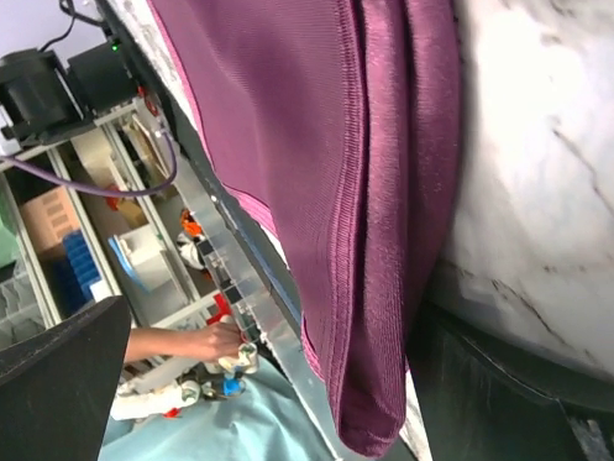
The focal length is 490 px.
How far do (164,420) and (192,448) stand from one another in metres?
0.092

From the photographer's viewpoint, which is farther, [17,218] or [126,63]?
[17,218]

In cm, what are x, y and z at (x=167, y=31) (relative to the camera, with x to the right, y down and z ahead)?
(-7.8, -11.0, 26.7)

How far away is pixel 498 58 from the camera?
74 millimetres

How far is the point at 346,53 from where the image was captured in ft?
0.299

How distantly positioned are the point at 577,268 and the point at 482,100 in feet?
0.104

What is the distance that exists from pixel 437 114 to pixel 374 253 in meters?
0.033

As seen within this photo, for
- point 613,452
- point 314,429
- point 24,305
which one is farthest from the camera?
point 24,305

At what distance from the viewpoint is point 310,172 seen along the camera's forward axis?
5.09 inches

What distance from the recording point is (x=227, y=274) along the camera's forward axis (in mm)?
995

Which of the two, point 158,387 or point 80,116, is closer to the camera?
point 80,116

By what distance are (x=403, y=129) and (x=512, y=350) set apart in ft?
0.165

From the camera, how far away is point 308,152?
0.128 m

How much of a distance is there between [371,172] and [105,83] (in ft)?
1.553

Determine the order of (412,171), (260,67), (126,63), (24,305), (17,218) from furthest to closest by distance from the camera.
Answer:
1. (17,218)
2. (24,305)
3. (126,63)
4. (260,67)
5. (412,171)

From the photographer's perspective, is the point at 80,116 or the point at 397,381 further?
the point at 80,116

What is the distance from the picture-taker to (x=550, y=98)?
69mm

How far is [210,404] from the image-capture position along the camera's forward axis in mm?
1103

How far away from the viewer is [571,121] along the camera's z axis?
6.8cm

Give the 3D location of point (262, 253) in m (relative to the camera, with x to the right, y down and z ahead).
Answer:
(-0.037, 0.019, 0.396)

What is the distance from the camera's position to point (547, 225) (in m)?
0.082

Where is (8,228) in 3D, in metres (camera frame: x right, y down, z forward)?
(-1.517, -0.013, 2.375)

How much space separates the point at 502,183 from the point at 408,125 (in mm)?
19
